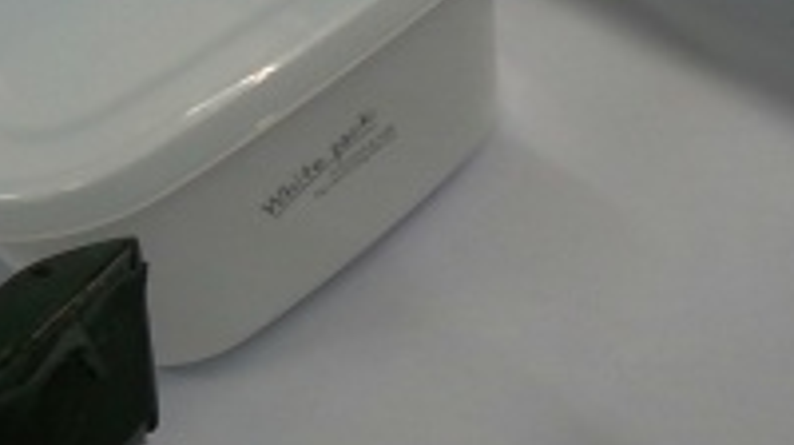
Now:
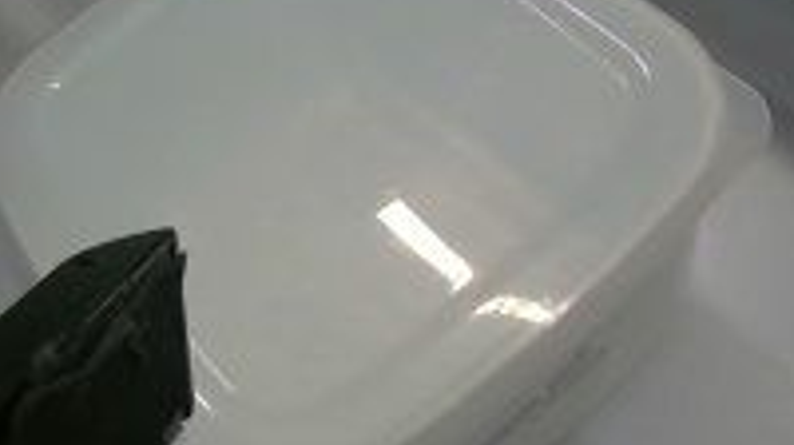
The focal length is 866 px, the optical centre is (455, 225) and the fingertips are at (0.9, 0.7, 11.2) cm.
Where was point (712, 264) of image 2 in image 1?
[519, 96]
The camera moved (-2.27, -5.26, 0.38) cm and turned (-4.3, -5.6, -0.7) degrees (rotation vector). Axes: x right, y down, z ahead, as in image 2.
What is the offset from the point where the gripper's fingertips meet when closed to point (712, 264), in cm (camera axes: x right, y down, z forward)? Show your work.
In image 1: (519, 96)
Lens distortion: small
With the camera's turn undone = (519, 96) rotated by (4.3, 5.6, 0.7) degrees = (609, 28)
Parallax in y = 28 − 264 = -236 px
Pixels from centre = 28 − 225 = -197 px
Depth = (focal length × move down − pixels from centre × move ahead) / parallax = (866 × (-5.26) − (-197) × 0.38) / (-236) = (-4555.16 − (-74.86)) / (-236) = -4480.3 / (-236) = 19.0 cm
Right of the camera = (x − centre x) × depth / focal length = (712 − 455) × 19.0 / 866 = 5.6 cm
Down from the camera = (y − centre y) × depth / focal length = (264 − 225) × 19.0 / 866 = 0.9 cm
Offset = (right, down, depth) − fingertips = (5.6, 0.9, 19.0) − (0.9, 0.7, 11.2) = (4.7, 0.2, 7.8) cm
If I closed now, would that point be between the fingertips? no
